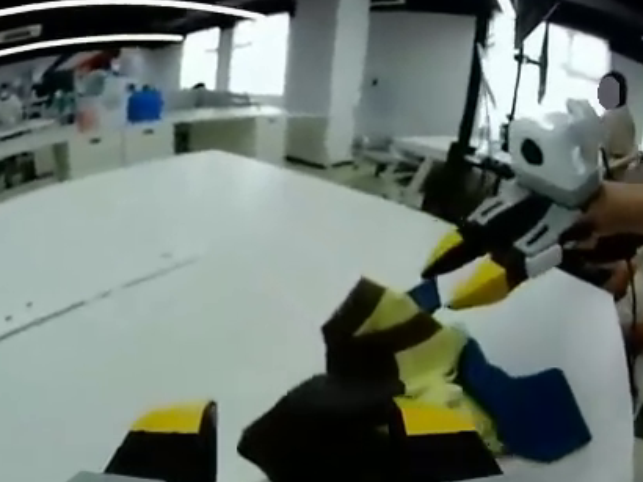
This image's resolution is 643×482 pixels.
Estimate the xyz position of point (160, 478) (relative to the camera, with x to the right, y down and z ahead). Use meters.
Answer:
(-0.039, 0.057, 0.059)

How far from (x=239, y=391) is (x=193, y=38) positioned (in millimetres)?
6986

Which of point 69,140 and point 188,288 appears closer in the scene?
point 188,288

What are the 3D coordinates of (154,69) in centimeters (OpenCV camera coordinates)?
(-315.5, -338.6, 526.4)

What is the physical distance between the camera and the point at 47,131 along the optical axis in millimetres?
1940

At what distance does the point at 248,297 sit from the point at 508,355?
29.3 cm

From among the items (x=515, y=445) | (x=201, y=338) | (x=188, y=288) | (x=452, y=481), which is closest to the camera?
(x=452, y=481)

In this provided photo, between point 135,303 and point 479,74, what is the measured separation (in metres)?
0.823

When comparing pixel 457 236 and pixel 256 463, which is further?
pixel 457 236

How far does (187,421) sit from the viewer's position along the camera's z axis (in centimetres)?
8.2

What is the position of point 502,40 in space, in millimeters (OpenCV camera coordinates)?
(2342, -2593, 3231)

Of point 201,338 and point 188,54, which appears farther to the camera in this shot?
point 188,54

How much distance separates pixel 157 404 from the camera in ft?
0.686

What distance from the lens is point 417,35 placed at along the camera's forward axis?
3.916 m

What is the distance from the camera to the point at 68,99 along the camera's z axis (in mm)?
3869

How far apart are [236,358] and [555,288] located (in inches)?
19.81

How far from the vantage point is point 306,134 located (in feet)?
12.923

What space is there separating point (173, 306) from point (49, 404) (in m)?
0.168

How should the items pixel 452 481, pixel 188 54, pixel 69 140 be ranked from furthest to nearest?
pixel 188 54 → pixel 69 140 → pixel 452 481

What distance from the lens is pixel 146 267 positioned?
1.240 ft

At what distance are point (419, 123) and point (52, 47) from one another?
6.409 meters

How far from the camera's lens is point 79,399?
0.626ft

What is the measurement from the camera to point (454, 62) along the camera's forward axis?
3.760 meters
